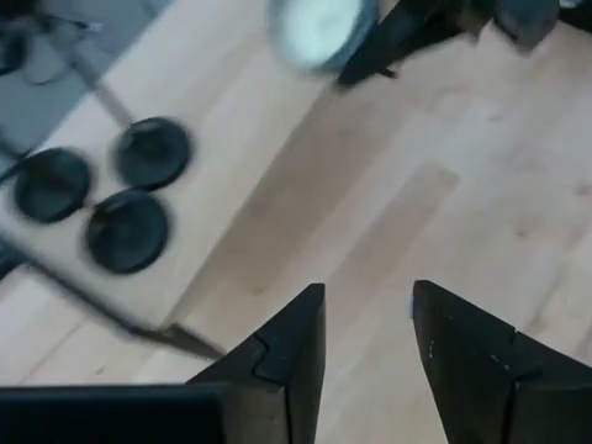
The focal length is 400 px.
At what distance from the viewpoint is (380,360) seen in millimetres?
387

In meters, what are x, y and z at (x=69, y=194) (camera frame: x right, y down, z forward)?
(-0.178, -0.022, 0.329)

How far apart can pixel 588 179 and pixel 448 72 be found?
0.217 metres

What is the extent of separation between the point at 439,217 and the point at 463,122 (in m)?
0.134

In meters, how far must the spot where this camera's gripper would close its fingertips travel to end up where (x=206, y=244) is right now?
0.213

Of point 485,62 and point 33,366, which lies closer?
point 33,366

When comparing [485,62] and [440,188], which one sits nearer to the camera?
[440,188]

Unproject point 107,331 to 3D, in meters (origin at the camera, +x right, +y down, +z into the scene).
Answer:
(-0.202, 0.118, 0.445)

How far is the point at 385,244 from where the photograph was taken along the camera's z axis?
0.433m

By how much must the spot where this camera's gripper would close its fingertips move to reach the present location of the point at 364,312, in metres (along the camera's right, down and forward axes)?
(0.052, 0.074, 0.300)

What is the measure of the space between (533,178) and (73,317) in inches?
21.24

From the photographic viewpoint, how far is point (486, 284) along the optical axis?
0.398 m

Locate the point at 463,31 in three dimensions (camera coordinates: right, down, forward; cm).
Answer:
(8.9, -10.1, 20.5)

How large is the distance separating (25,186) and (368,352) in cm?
33.1

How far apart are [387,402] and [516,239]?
218 mm

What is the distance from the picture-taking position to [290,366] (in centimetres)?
6.3

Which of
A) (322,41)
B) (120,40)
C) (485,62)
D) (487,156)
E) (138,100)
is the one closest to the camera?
(322,41)

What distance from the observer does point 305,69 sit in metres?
0.225

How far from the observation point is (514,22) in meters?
0.191

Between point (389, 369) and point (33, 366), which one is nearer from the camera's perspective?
point (389, 369)

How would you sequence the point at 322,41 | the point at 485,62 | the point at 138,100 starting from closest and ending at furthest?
the point at 322,41
the point at 138,100
the point at 485,62

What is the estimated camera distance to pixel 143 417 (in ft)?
0.122

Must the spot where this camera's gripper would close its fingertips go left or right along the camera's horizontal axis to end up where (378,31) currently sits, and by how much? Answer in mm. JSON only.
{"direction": "right", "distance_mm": 24}

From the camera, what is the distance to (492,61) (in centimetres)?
50.6

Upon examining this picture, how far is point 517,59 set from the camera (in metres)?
0.501

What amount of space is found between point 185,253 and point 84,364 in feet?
0.754

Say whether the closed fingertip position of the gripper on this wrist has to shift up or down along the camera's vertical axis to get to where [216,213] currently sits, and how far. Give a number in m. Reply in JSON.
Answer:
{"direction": "up", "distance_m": 0.026}
